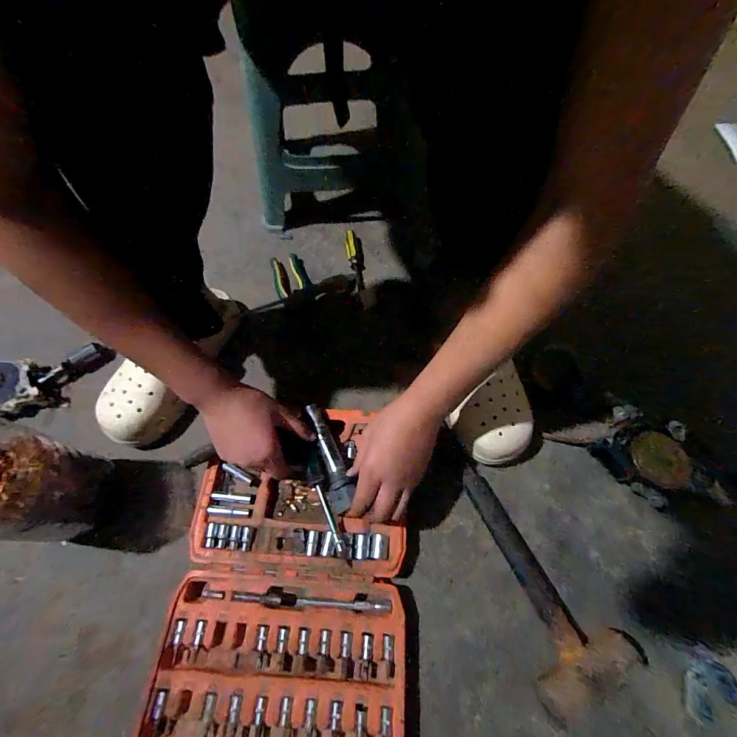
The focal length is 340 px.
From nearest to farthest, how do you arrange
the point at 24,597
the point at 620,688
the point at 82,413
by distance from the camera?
the point at 620,688
the point at 24,597
the point at 82,413

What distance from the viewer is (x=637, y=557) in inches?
16.47

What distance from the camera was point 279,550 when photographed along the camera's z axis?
1.300 feet

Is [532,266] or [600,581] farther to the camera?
[600,581]

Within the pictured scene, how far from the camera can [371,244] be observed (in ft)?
2.15

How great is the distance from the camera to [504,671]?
35.9 centimetres

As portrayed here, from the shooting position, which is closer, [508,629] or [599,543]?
[508,629]

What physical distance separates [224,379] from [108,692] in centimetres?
35.4

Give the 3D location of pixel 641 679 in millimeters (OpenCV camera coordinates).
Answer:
(278, 316, 350)

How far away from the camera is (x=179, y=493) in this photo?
45.3 centimetres

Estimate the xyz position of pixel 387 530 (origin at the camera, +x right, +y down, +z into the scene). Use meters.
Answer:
(0.023, 0.191, 0.404)

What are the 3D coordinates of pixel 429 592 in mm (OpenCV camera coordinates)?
(71, 261, 401)

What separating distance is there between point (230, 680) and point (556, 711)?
32.4cm

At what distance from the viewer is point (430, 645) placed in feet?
1.24

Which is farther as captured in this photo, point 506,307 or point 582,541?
point 582,541

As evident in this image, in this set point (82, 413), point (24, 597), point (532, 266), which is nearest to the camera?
point (532, 266)

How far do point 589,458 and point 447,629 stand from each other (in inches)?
11.15

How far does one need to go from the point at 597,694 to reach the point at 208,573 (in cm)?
41.8

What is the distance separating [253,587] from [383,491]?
0.601 ft

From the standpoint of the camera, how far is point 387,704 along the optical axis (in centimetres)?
33.5

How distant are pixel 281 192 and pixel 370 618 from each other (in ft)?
2.09

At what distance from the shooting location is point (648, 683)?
351 mm

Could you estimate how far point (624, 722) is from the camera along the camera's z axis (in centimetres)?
33.4
